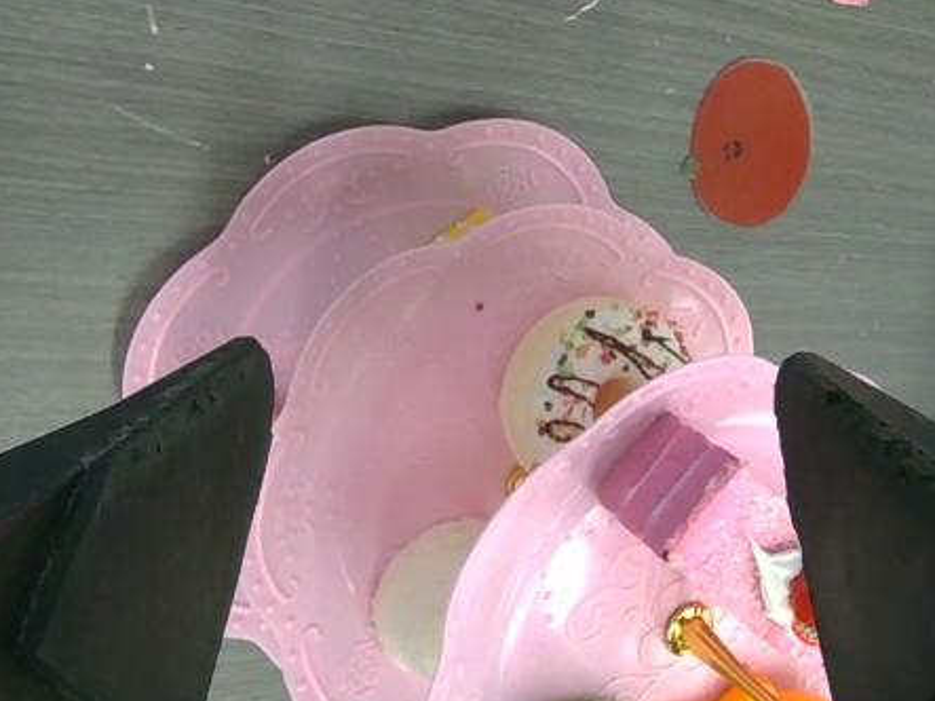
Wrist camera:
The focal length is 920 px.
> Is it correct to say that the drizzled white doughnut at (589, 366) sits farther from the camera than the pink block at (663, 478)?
Yes.
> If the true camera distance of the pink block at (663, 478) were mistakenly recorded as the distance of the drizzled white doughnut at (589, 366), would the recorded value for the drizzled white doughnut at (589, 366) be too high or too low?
Too low.
